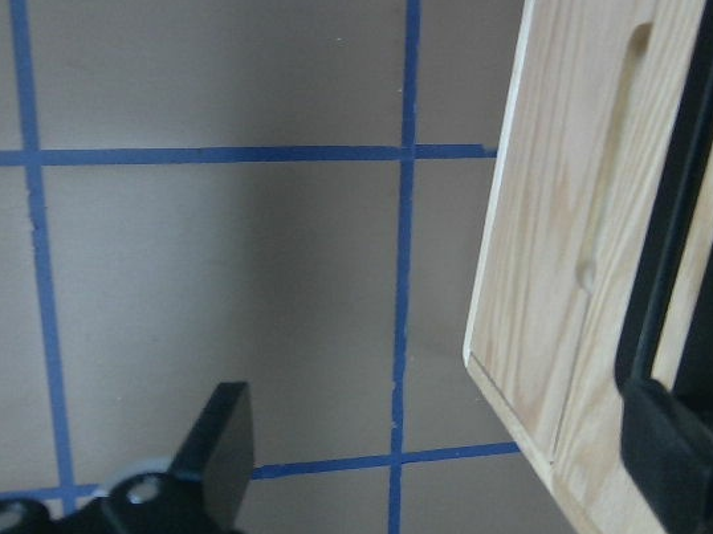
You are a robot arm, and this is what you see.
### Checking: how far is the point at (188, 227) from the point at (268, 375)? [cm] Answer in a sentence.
The point at (268, 375) lies at a distance from the point at (188, 227) of about 11.5 centimeters.

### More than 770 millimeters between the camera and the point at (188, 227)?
No

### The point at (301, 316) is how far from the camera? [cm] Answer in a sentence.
The camera sees the point at (301, 316) at a depth of 42.3 centimeters.

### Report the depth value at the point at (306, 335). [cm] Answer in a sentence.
The distance between the lens and the point at (306, 335) is 42.7 centimeters.

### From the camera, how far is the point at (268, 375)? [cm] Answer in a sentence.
In this image, the depth of the point at (268, 375) is roughly 43.3 centimeters.

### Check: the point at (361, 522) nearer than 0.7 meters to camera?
Yes

